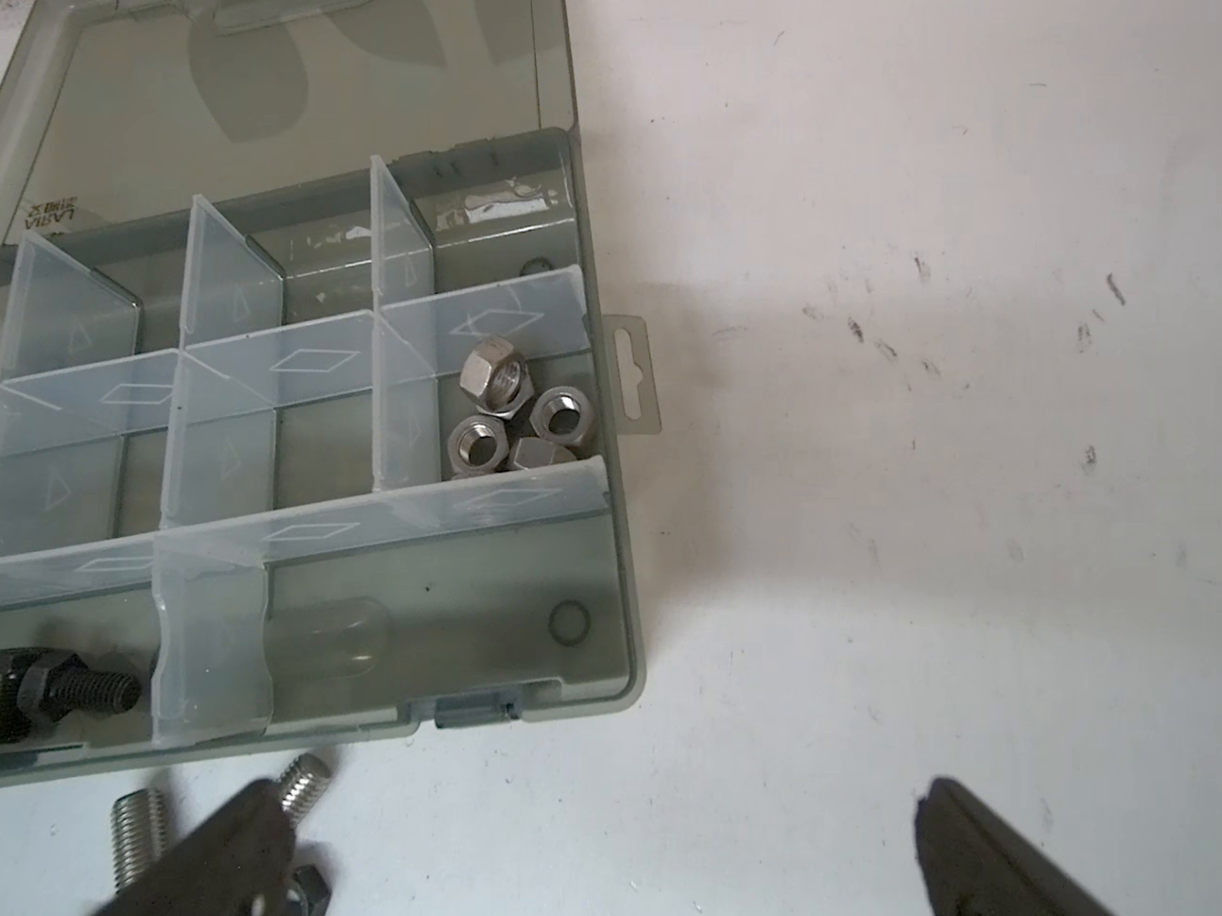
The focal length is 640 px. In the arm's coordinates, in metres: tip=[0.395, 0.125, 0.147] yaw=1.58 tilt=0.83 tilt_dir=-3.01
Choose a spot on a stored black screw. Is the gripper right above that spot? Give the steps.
Stored black screw: pixel (48, 683)
Going straight down, the gripper lands at: (643, 767)
Gap right in the picture: about -0.226 m
Gap up in the picture: about 0.024 m
Picture right, in the arm's axes = (cos(yaw), sin(yaw)) = (cos(1.58), sin(1.58)) = (-0.009, 1.000)
Picture up, in the arm's axes = (-sin(yaw), cos(yaw)) = (-1.000, -0.009)
Move = gap right * picture right + gap up * picture up = -0.226 * (-0.009, 1.000) + 0.024 * (-1.000, -0.009) = (-0.022, -0.226) m
Goal = tip + move = (0.395, 0.125) + (-0.022, -0.226) = (0.373, -0.101) m
Length of the move = sqrt((-0.022)^2 + (-0.226)^2) = 0.227 m
Lined up (within 0.02 m)? 0.227 >= 0.02, so no
